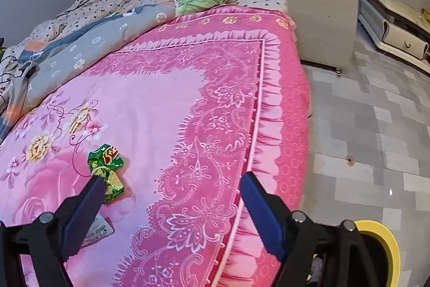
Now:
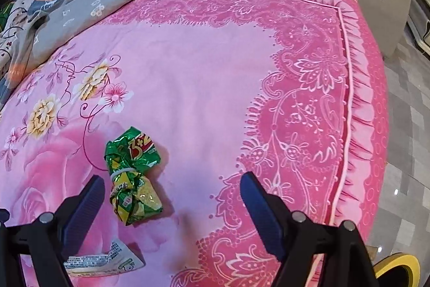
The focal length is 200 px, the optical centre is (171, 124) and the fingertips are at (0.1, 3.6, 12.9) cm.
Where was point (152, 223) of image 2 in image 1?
[119, 202]
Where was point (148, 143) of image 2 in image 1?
[115, 152]
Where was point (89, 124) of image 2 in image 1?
[77, 148]
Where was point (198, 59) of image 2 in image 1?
[150, 98]
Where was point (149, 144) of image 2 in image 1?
[115, 152]
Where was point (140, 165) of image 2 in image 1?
[110, 166]
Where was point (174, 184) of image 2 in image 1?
[132, 177]
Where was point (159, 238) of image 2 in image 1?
[123, 211]
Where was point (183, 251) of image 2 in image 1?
[138, 217]
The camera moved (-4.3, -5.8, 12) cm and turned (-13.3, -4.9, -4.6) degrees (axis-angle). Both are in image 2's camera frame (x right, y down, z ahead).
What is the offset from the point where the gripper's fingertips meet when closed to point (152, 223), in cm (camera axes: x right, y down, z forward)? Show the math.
In image 1: (119, 202)
Lens distortion: significant, but it mostly cancels in the depth
With the camera's turn undone = (119, 202) rotated by (13.3, 4.9, 4.6) degrees = (136, 148)
Parallax in y = 148 - 223 = -75 px
Pixels from centre = 148 - 124 = 24 px
Depth = (focal length * move down - pixels from centre * move ahead) / parallax = (200 * (-5.8) - 24 * 12) / (-75) = (-1160 - 288) / (-75) = -1448 / (-75) = 19.3 cm
Right of the camera: about -2.0 cm
Down from the camera: about 10.5 cm
From the fingertips = (right, down, depth) - fingertips = (-2.0, 10.5, 19.3) - (0.1, 3.6, 12.9) = (-2.1, 6.9, 6.4) cm
Would the fingertips close on that exact spot? no
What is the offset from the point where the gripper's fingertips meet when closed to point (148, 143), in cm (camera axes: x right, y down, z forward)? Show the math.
In image 1: (115, 152)
Lens distortion: small
With the camera's turn undone = (115, 152) rotated by (13.3, 4.9, 4.6) degrees = (133, 101)
Parallax in y = 101 - 143 = -42 px
Pixels from centre = 101 - 124 = -23 px
Depth = (focal length * move down - pixels from centre * move ahead) / parallax = (200 * (-5.8) - (-23) * 12) / (-42) = (-1160 - (-276)) / (-42) = -884 / (-42) = 21.0 cm
Right of the camera = (x - centre x) * depth / focal length = (148 - 171) * 21.0 / 200 = -2.4 cm
Down from the camera = (y - centre y) * depth / focal length = (143 - 124) * 21.0 / 200 = 2.0 cm
From the fingertips = (right, down, depth) - fingertips = (-2.4, 2.0, 21.0) - (0.1, 3.6, 12.9) = (-2.5, -1.6, 8.1) cm
Would the fingertips close on that exact spot? no
